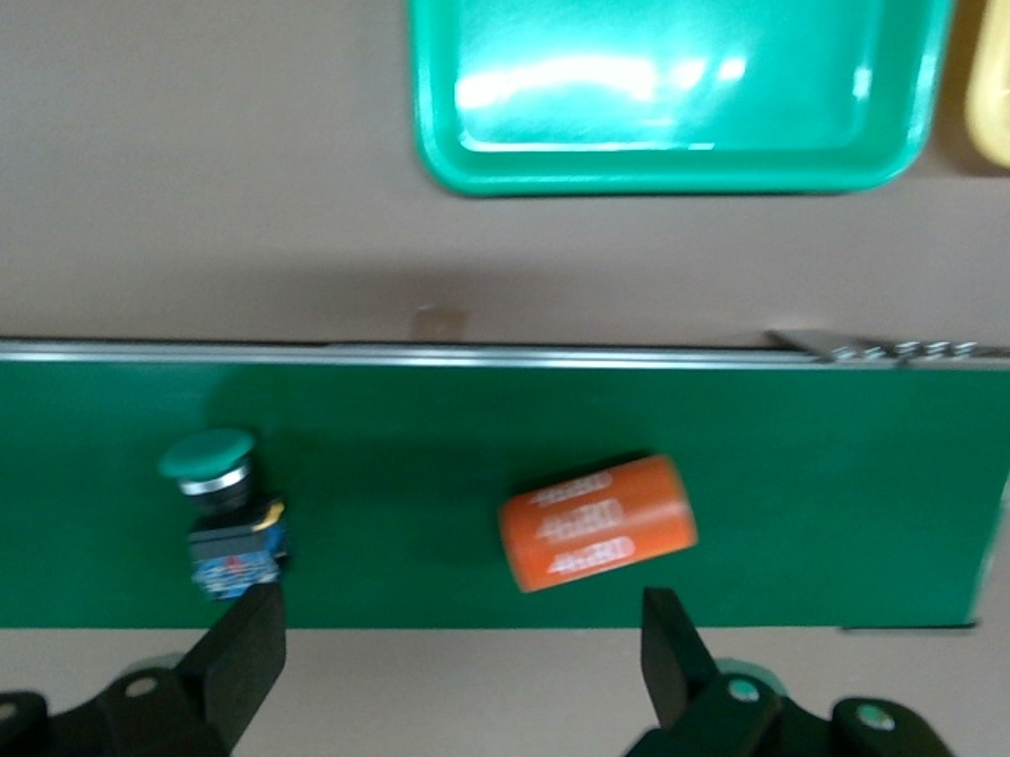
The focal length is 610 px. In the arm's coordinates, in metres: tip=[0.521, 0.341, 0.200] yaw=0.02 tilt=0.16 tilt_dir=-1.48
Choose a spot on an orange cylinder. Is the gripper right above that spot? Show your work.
Orange cylinder: pixel (598, 522)
Where the gripper would land: (480, 428)
Error right in the picture ≈ 0.054 m
Error up in the picture ≈ -0.038 m
Picture right, in the arm's axes = (cos(yaw), sin(yaw)) = (cos(0.02), sin(0.02)) = (1.000, 0.020)
Picture up, in the arm's axes = (-sin(yaw), cos(yaw)) = (-0.020, 1.000)
Move = error right × picture right + error up × picture up = 0.054 × (1.000, 0.020) + (-0.038) × (-0.020, 1.000) = (0.055, -0.037) m
New position = tip + move = (0.521, 0.341) + (0.055, -0.037) = (0.576, 0.304) m
Distance to move = √(0.055² + (-0.037)²) = 0.066 m
Lined up (within 0.02 m)? 0.066 ≥ 0.02, so no
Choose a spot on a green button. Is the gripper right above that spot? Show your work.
Green button: pixel (221, 503)
Where the gripper would land: (480, 428)
Error right in the picture ≈ -0.122 m
Error up in the picture ≈ -0.031 m
Picture right, in the arm's axes = (cos(yaw), sin(yaw)) = (cos(0.02), sin(0.02)) = (1.000, 0.020)
Picture up, in the arm's axes = (-sin(yaw), cos(yaw)) = (-0.020, 1.000)
Move = error right × picture right + error up × picture up = -0.122 × (1.000, 0.020) + (-0.031) × (-0.020, 1.000) = (-0.121, -0.033) m
New position = tip + move = (0.521, 0.341) + (-0.121, -0.033) = (0.400, 0.308) m
Distance to move = √((-0.121)² + (-0.033)²) = 0.125 m
Lined up (within 0.02 m)? 0.125 ≥ 0.02, so no
